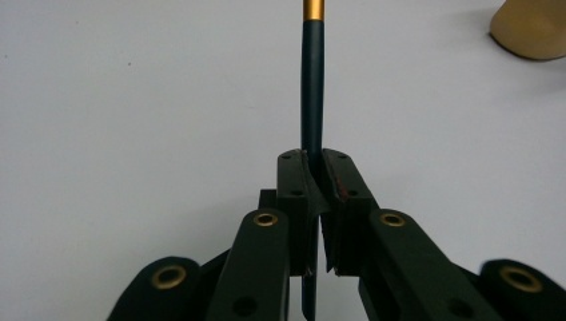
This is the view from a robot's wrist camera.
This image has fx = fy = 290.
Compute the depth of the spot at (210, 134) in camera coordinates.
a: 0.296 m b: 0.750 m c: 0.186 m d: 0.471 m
c: 0.186 m

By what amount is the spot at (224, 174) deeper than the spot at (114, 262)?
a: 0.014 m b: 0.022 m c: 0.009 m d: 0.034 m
d: 0.034 m

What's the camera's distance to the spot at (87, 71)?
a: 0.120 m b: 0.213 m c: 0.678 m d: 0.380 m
b: 0.213 m

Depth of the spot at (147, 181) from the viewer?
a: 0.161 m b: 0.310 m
a: 0.161 m

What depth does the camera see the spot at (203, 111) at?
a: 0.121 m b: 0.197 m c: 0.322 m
b: 0.197 m

